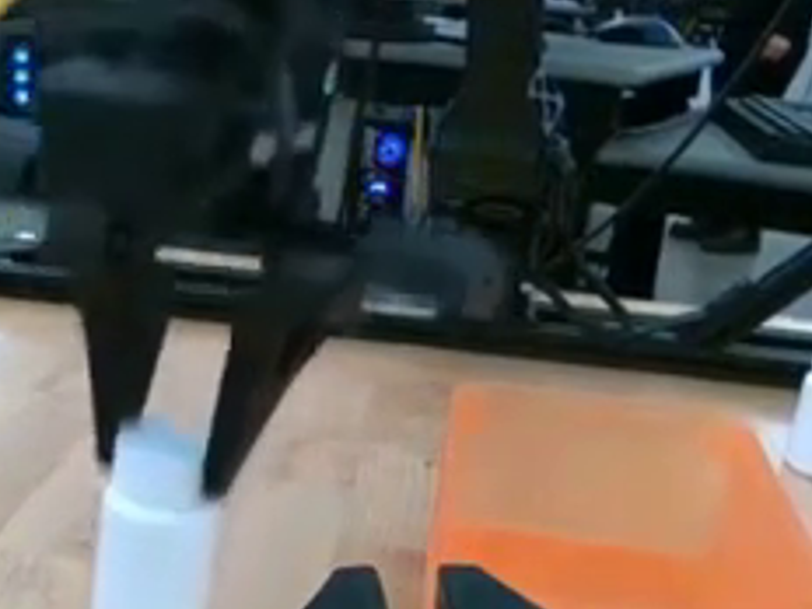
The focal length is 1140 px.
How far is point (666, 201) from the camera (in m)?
1.196
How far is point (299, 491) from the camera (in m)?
0.536
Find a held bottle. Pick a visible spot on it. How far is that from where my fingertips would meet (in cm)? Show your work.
Where the fingertips would meet: at (401, 602), depth ≈ 11.0 cm
Held bottle: at (148, 530), depth ≈ 37.7 cm
Ahead = object depth - fingertip depth = 37.7 - 11.0 = 26.7 cm
Right of the fingertips ≈ -5.9 cm
Down from the fingertips ≈ 2.3 cm
Total distance = √(ahead² + right² + down²) = √(26.7² + (-5.9)² + 2.3²) = 27.4 cm
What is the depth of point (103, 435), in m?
0.379
